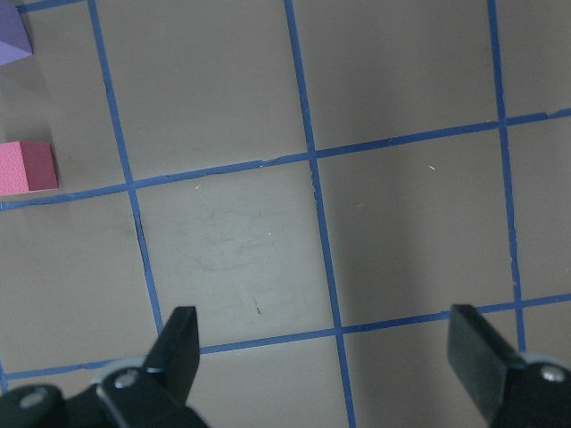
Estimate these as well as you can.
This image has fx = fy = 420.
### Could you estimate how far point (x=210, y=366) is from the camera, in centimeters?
57.7

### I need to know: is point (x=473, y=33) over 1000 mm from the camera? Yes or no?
No

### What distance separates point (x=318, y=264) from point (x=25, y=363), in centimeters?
43.6

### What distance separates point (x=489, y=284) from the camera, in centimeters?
54.9

